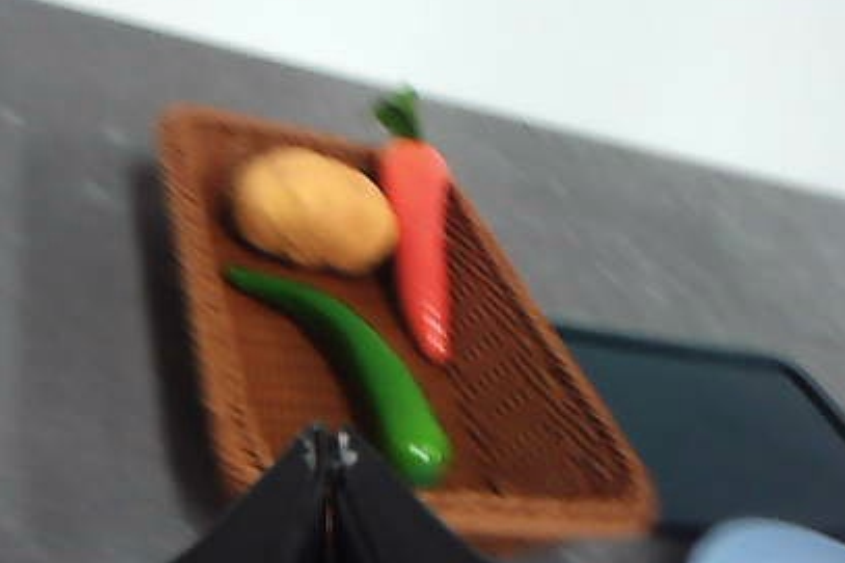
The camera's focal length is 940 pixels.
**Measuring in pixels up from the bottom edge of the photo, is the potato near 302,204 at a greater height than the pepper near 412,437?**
yes

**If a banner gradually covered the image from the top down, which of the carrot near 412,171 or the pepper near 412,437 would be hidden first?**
the carrot

